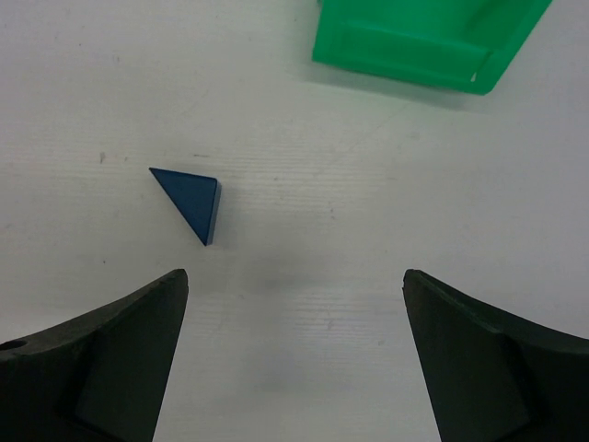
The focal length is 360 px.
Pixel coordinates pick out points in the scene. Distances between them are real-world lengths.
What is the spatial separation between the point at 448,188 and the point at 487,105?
6.6 cm

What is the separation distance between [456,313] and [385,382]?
0.172 metres

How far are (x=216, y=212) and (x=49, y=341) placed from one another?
0.164 metres

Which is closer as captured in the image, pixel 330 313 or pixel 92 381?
pixel 92 381

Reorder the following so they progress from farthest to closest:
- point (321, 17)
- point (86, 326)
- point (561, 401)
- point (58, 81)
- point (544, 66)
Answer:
point (544, 66), point (58, 81), point (321, 17), point (86, 326), point (561, 401)

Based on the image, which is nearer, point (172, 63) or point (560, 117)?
point (172, 63)

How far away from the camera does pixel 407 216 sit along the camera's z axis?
250 mm

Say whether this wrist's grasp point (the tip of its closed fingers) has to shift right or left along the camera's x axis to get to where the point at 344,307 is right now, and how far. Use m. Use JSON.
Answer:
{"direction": "right", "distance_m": 0.031}

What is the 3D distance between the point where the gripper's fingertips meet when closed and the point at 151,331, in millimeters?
61

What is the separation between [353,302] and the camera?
9.74 inches

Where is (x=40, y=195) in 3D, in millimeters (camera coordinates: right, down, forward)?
(-166, -20, 227)

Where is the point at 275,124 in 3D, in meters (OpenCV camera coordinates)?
(-0.018, -0.068, 0.241)

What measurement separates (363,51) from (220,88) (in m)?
0.095

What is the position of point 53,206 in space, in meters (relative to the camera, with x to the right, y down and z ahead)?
(-0.158, -0.013, 0.228)

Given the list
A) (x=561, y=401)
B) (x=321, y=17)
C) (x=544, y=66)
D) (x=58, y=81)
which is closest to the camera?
(x=561, y=401)

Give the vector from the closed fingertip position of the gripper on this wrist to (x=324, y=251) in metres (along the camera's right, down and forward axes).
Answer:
(0.017, -0.001, 0.096)

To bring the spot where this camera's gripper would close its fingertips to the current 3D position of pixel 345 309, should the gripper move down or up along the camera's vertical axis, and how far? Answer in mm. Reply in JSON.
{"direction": "down", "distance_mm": 39}

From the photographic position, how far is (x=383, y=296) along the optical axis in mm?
249

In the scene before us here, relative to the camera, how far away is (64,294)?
229 mm

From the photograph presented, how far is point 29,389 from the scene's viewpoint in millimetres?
61

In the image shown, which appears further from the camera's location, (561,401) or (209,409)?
(209,409)

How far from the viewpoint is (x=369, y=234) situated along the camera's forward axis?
248 millimetres

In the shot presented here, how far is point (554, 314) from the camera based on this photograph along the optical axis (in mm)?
261

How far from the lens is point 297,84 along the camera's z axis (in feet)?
0.797

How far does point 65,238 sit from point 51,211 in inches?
0.78

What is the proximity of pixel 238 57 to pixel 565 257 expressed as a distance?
271 mm

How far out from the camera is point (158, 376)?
0.384ft
